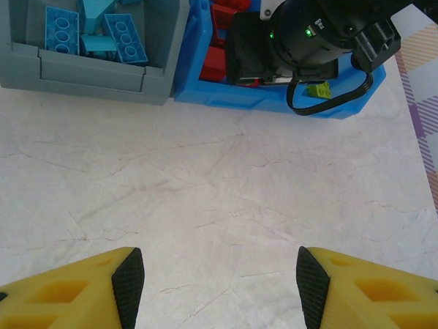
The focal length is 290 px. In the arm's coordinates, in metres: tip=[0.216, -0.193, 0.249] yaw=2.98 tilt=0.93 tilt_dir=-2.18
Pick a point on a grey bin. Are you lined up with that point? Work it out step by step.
Grey bin: pixel (91, 73)
Where the gripper would land if lowered straight down: (100, 261)
Error right in the picture ≈ -0.039 m
Error up in the picture ≈ 0.166 m
Picture right, in the arm's axes = (cos(yaw), sin(yaw)) = (cos(2.98), sin(2.98)) = (-0.987, 0.161)
Picture up, in the arm's axes = (-sin(yaw), cos(yaw)) = (-0.161, -0.987)
Move = error right * picture right + error up * picture up = -0.039 * (-0.987, 0.161) + 0.166 * (-0.161, -0.987) = (0.012, -0.170) m
Goal = tip + move = (0.216, -0.193) + (0.012, -0.170) = (0.228, -0.363) m
Length of the move = sqrt(0.012^2 + (-0.170)^2) = 0.170 m
Lined up (within 0.02 m)? 0.170 >= 0.02, so no
